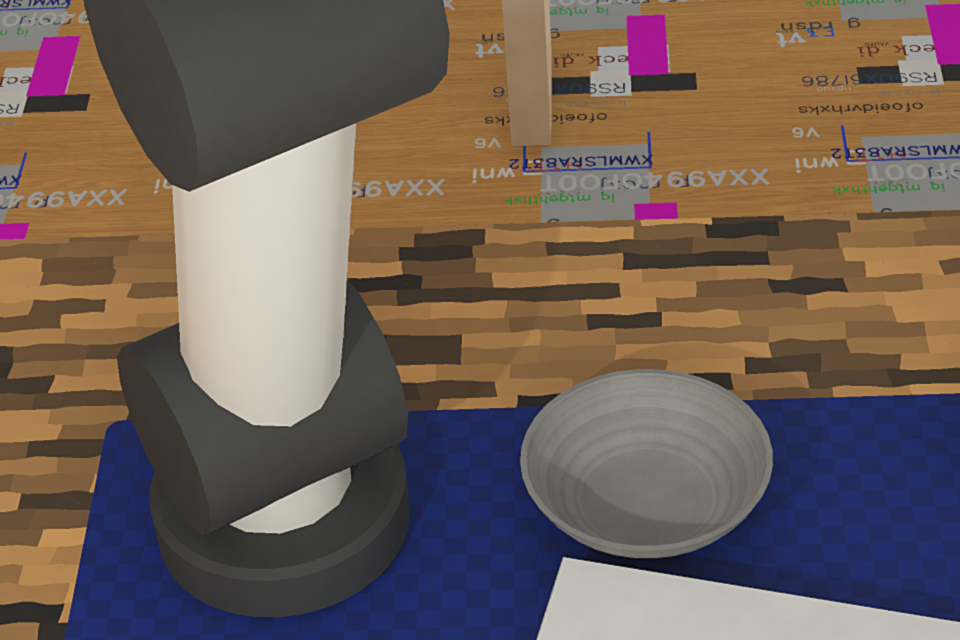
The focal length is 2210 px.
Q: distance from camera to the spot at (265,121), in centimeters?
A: 81 centimetres
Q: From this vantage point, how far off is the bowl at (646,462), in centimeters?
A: 114 centimetres
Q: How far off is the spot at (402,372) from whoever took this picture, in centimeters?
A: 120 centimetres
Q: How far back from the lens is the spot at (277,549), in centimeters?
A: 107 centimetres
